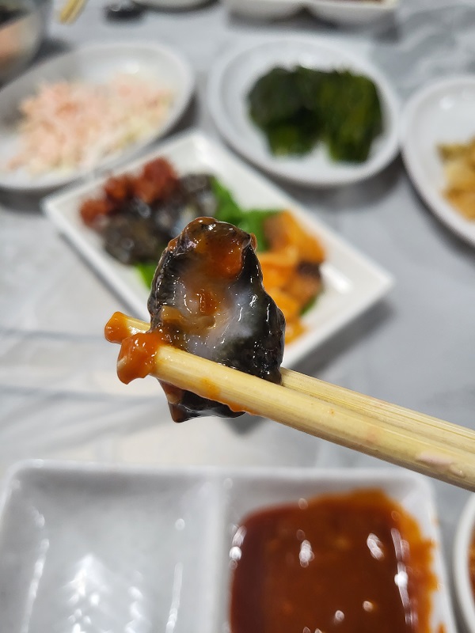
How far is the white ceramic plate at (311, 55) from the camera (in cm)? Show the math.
Edge pixels: (206, 105), (400, 105)
True span ≈ 13.2 cm
Span in the image = 400 - 206 = 194 px
Focal length ≈ 480 px
Distance = focal length × true span / span in the image = 480 × 13.2 / 194 = 32.7 cm
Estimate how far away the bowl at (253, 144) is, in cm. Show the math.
Edge pixels: (207, 106), (400, 106)
True span ≈ 13.1 cm
Span in the image = 400 - 207 = 193 px
Distance = focal length × true span / span in the image = 480 × 13.1 / 193 = 32.6 cm
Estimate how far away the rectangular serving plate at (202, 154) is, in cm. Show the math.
Edge pixels: (44, 202), (391, 285)
True span ≈ 18.7 cm
Span in the image = √((391 - 44)² + (285 - 202)²) = 357 px
Distance = focal length × true span / span in the image = 480 × 18.7 / 357 = 25.1 cm
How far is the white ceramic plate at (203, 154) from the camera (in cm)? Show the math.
Edge pixels: (88, 182), (309, 355)
True span ≈ 14.8 cm
Span in the image = √((309 - 88)² + (355 - 182)²) = 281 px
Distance = focal length × true span / span in the image = 480 × 14.8 / 281 = 25.3 cm
